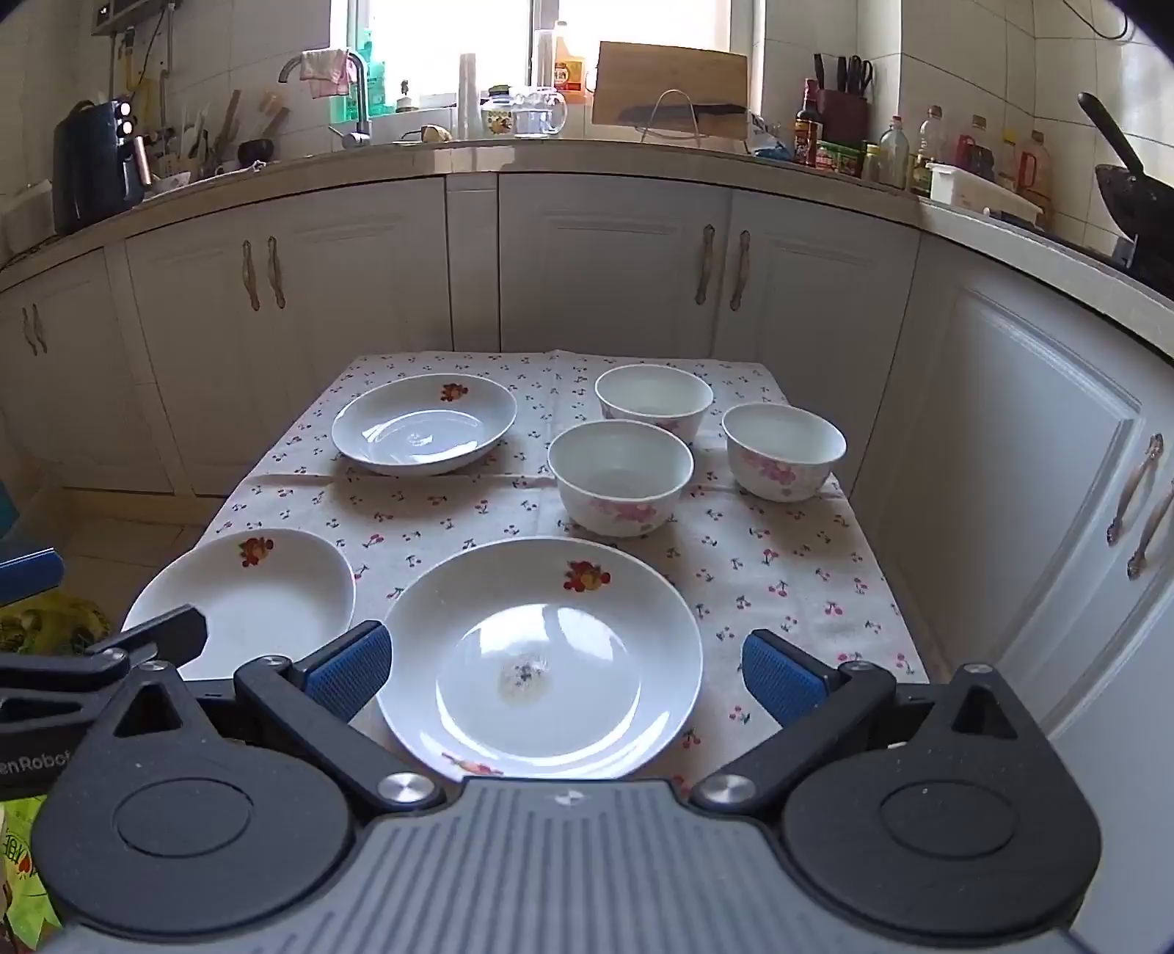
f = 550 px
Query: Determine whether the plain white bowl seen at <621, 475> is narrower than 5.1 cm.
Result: No.
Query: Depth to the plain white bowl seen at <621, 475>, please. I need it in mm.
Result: 451
